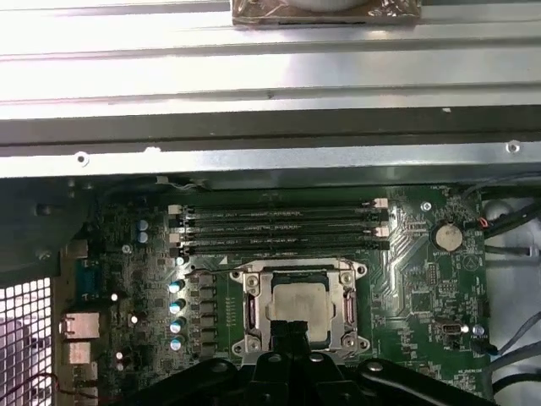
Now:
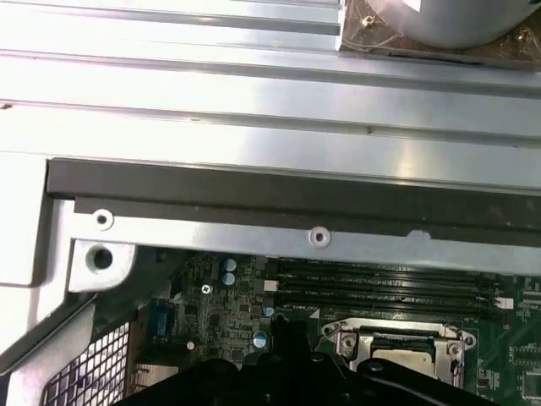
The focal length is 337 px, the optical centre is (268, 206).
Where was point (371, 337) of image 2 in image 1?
[271, 275]
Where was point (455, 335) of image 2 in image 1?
[347, 266]
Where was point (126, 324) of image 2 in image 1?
[46, 279]
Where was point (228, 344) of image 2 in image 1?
[151, 294]
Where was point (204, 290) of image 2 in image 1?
[124, 250]
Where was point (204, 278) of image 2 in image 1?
[124, 240]
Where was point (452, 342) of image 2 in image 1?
[344, 272]
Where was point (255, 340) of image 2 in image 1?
[171, 287]
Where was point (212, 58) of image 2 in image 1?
[119, 45]
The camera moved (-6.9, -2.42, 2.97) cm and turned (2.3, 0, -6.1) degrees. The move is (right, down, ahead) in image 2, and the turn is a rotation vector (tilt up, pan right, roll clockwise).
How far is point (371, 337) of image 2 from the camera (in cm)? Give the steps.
Same point in image 1: (271, 275)
Lens distortion: small
Corrected for the turn = (271, 275) rotated by (-2.3, 0, 6.1) degrees = (263, 289)
Disparity in x = 263 - 371 = -108 px
Pixels from centre = 263 - 268 = -5 px
Depth = (focal length × move right - pixels from centre × move ahead) / disparity = (337 × (-6.9) - (-5) × 2.97) / (-108) = (-2325.3 - (-14.85)) / (-108) = -2310.45 / (-108) = 21.4 cm
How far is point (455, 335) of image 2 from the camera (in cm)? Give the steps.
Same point in image 1: (347, 266)
Lens distortion: small
Corrected for the turn = (347, 266) rotated by (-2.3, 0, 6.1) degrees = (340, 288)
Disparity in x = 340 - 455 = -115 px
Pixels from centre = 340 - 268 = 72 px
Depth = (focal length × move right - pixels from centre × move ahead) / disparity = (337 × (-6.9) - 72 × 2.97) / (-115) = (-2325.3 - 213.84) / (-115) = -2539.14 / (-115) = 22.1 cm
